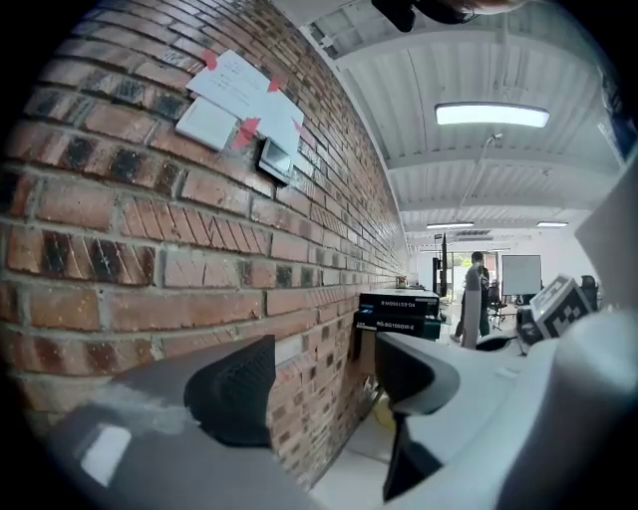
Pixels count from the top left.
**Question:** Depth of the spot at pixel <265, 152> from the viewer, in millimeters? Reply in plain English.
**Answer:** It's 255 mm away.

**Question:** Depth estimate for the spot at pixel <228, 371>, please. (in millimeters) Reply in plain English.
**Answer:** About 60 mm from the camera.

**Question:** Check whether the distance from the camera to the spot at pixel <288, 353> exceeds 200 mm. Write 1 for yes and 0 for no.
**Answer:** 1

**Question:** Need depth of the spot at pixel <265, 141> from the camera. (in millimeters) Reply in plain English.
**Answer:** Maybe 254 mm.

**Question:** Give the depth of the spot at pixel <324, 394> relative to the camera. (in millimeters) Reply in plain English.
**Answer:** 439 mm, roughly.

